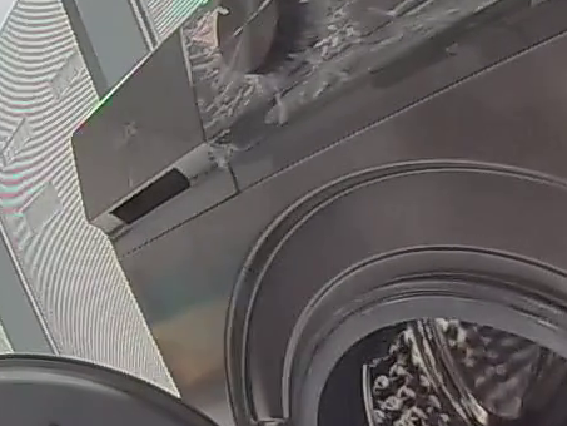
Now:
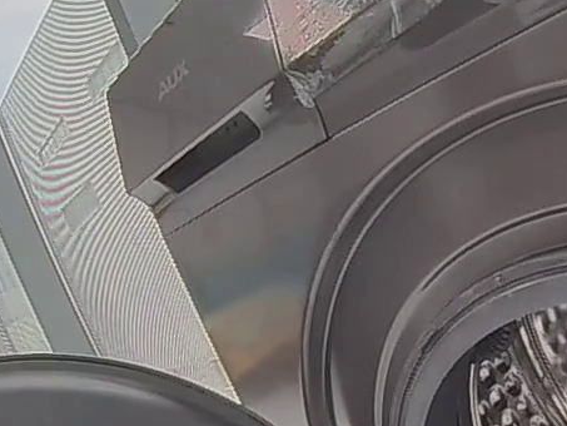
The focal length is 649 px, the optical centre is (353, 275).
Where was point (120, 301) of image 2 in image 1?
[75, 294]
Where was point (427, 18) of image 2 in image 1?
[303, 112]
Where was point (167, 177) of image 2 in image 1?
[119, 212]
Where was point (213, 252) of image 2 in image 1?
[156, 273]
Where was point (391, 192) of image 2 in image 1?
[286, 235]
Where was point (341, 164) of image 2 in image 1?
[250, 212]
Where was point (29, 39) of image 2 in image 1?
out of view
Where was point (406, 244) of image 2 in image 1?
[299, 274]
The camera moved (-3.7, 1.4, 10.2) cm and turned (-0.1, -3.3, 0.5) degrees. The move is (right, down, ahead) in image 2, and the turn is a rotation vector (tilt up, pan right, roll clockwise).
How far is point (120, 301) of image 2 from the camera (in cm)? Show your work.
In image 1: (75, 294)
Lens distortion: too large to triangulate
Depth: about 220.5 cm
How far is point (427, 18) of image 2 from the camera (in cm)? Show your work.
In image 1: (303, 112)
Lens distortion: too large to triangulate
Depth: about 25.6 cm
